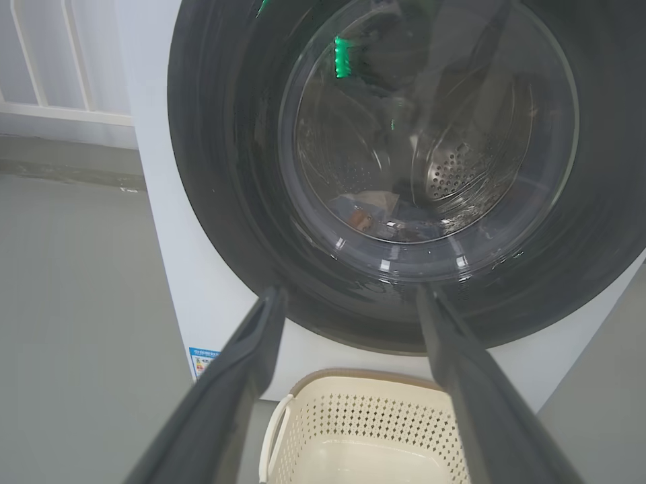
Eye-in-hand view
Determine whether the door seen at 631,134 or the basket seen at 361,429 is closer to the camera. The door
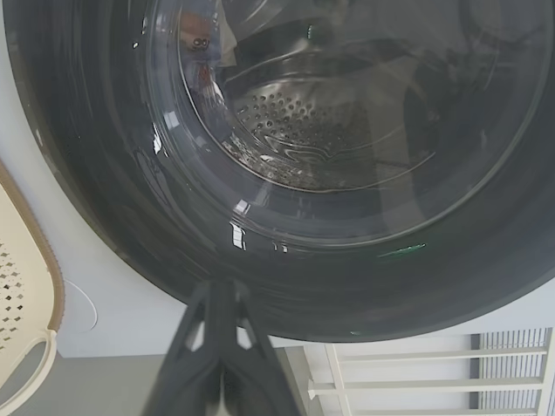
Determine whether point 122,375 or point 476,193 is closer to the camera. Point 476,193
